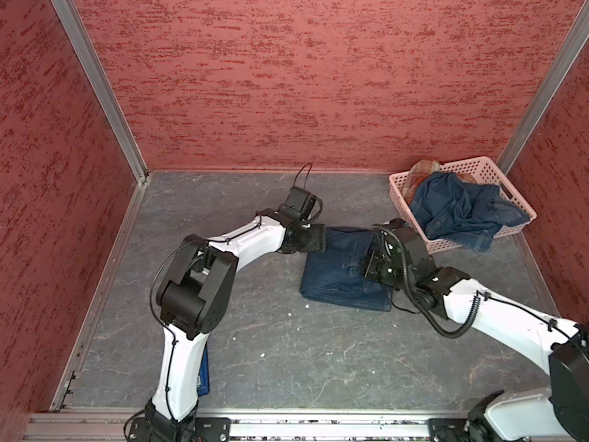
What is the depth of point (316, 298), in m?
0.939
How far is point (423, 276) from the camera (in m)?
0.677
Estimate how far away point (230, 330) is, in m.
0.898
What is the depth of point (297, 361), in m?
0.856
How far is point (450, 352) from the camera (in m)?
0.873
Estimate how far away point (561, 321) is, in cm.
48.5
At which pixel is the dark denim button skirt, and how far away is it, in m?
(334, 273), 0.909 m
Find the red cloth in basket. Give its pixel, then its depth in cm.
(422, 167), 111.0 cm
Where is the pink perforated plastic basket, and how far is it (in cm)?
(480, 170), 121.1 cm
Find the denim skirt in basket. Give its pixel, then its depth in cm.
(447, 206), 104.0 cm
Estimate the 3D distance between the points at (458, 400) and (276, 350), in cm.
41.0
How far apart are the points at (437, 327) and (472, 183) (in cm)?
72.1
